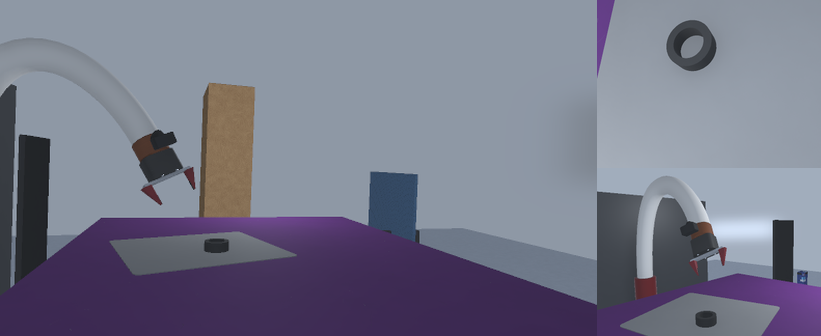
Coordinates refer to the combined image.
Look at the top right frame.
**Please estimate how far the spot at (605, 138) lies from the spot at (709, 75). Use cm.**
14.4

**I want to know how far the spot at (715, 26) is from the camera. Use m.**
0.225

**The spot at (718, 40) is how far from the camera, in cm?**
22.1

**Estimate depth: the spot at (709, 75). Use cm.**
21.6

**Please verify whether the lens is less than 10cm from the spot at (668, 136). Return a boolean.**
false

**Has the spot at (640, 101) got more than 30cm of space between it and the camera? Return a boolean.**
false

